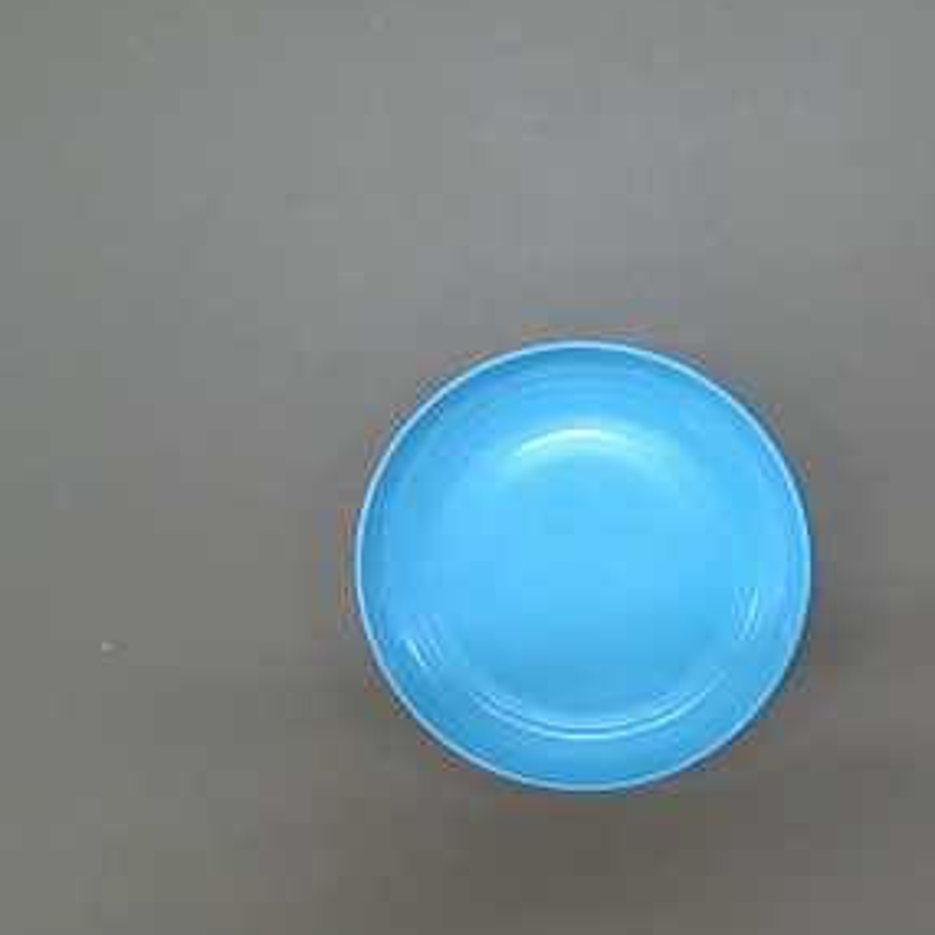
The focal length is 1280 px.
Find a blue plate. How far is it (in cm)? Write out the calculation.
Location: (585, 562)
Edge pixels: (355, 567), (811, 567)
Span in pixels = 811 - 355 = 456 px
True span: about 19.8 cm
Distance from the camera = focal length * true span / span in pixels = 1280 * 19.8 / 456 = 55.6 cm
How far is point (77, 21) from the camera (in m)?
0.546
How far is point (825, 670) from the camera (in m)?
0.583
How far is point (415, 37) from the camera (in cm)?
54.8
